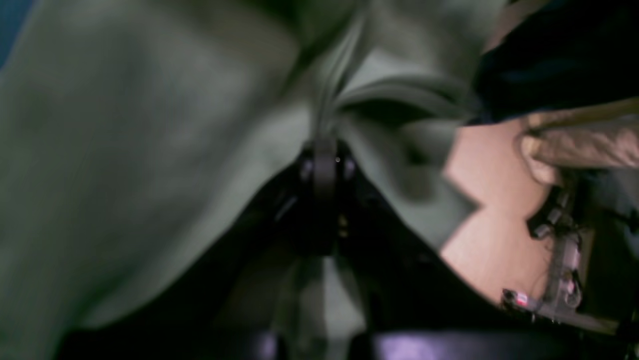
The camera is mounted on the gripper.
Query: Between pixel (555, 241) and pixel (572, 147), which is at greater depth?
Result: pixel (555, 241)
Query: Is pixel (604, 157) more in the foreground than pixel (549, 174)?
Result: Yes
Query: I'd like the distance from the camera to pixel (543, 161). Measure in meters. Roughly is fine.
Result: 1.4
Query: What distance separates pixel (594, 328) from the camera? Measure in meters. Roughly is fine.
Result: 1.3
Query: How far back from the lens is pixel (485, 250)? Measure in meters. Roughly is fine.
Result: 1.3
